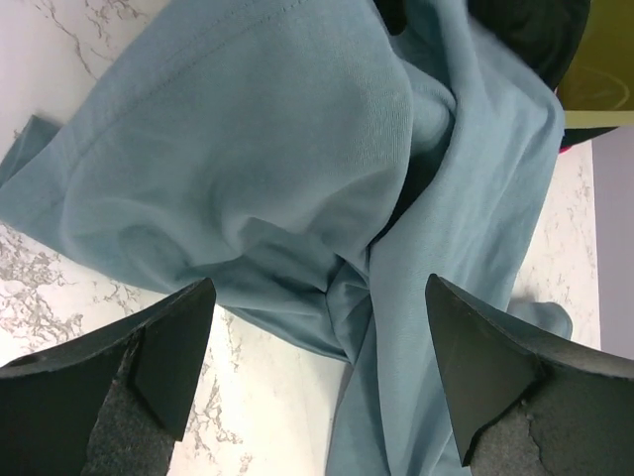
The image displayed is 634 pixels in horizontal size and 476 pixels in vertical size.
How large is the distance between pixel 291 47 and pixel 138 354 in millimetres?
104

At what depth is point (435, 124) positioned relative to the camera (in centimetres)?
15.4

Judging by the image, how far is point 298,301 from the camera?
284 mm

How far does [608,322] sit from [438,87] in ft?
2.124

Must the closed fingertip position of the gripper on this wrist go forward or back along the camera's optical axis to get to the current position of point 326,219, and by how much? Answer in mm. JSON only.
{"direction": "forward", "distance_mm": 43}

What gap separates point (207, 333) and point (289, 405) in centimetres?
20.3

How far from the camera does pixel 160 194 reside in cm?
17.8

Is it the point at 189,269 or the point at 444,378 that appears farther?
the point at 189,269

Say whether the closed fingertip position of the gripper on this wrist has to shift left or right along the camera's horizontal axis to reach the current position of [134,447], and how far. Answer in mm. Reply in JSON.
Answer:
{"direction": "left", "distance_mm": 41}

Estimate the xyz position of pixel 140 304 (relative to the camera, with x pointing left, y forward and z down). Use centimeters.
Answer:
(12.1, 25.6, 4.3)

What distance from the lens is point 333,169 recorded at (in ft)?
0.504

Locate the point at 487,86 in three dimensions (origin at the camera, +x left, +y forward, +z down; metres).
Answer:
(-0.073, 0.169, -0.067)

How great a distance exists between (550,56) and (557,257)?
301mm

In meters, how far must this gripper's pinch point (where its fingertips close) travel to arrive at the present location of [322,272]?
0.143

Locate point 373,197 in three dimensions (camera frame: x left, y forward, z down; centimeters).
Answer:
(-2.3, 17.2, -1.9)

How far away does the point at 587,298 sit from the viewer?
1.884 feet

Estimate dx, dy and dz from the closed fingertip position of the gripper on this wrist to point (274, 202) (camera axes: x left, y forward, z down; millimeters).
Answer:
(19, 23, -35)

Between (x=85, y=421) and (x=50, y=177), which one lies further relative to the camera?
(x=50, y=177)

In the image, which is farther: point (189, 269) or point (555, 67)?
point (555, 67)

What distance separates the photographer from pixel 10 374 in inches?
2.39

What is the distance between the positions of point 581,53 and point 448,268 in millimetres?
310

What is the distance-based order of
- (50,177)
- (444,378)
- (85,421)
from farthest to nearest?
(50,177) > (444,378) > (85,421)

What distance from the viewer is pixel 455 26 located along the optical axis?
0.172m

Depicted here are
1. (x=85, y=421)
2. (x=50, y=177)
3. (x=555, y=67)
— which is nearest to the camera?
(x=85, y=421)

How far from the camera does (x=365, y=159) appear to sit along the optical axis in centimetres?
14.9

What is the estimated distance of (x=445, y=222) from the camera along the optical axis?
18.0 cm
